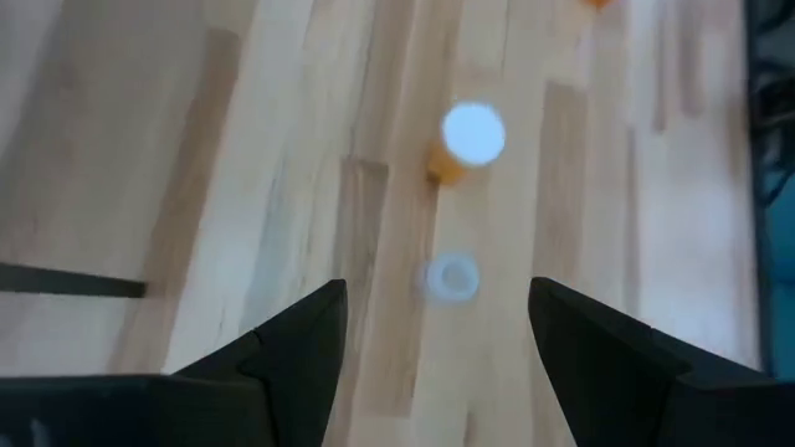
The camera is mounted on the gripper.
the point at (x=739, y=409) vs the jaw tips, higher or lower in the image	lower
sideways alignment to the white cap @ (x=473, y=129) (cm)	4 to the right
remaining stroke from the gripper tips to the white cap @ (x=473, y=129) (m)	0.19
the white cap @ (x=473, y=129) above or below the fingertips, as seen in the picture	above
